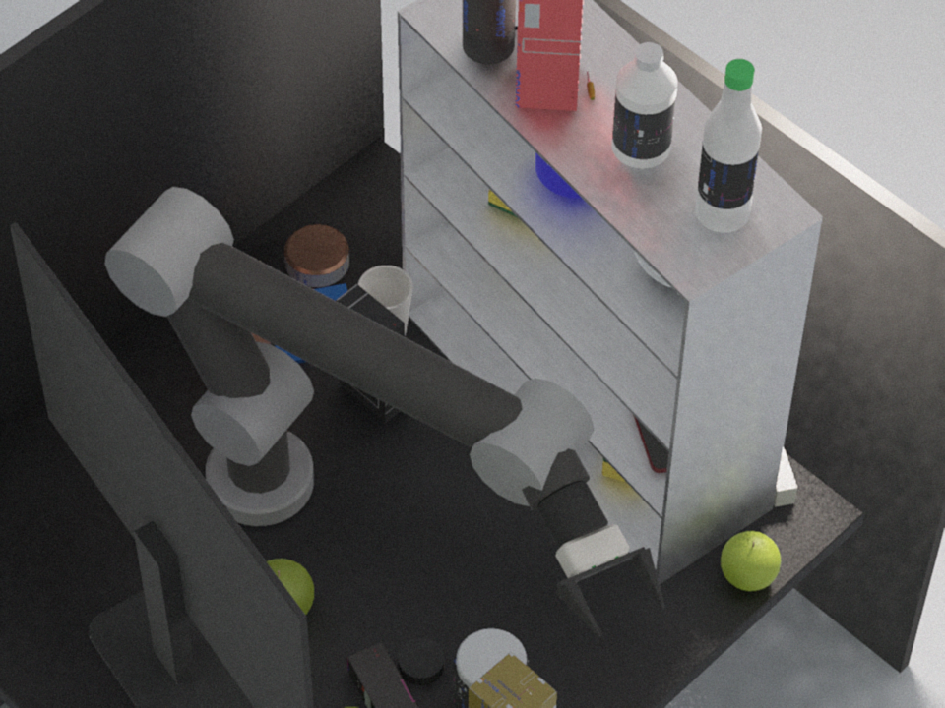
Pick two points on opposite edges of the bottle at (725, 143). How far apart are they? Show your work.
Real span: about 5.8 cm
Edges: (703, 141), (758, 148)
Apparent span = sqrt((758 - 703)^2 + (148 - 141)^2) = 55 px
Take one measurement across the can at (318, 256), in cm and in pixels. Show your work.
Real span: about 8.4 cm
Edges: (284, 256), (348, 256)
Apparent span = 348 - 284 = 64 px
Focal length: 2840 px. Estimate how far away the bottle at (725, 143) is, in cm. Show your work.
Distance = focal length * real span / apparent span = 2840 * 5.8 / 55 = 299.5 cm
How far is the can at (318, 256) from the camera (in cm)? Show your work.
Distance = focal length * real span / apparent span = 2840 * 8.4 / 64 = 372.8 cm
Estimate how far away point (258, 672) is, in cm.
311.0
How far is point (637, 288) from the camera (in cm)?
320.5
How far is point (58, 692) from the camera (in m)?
3.391
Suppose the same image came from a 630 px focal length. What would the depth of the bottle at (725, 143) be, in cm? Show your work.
Distance = focal length * real span / apparent span = 630 * 5.8 / 55 = 66.4 cm
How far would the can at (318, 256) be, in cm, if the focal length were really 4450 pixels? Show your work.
Distance = focal length * real span / apparent span = 4450 * 8.4 / 64 = 584.1 cm
